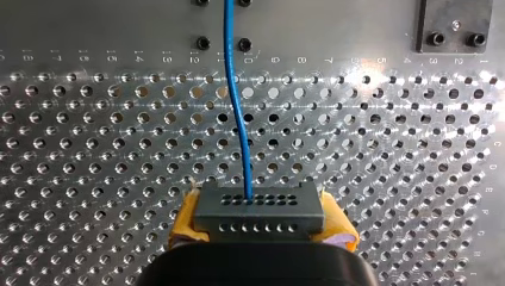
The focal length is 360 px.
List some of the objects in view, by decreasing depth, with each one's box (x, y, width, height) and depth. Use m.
black bolt: [467, 33, 20, 15], 0.264 m
black bolt: [428, 32, 17, 14], 0.264 m
black bolt: [238, 38, 15, 14], 0.264 m
black metal bracket: [416, 0, 77, 54], 0.263 m
black bolt: [197, 36, 14, 14], 0.262 m

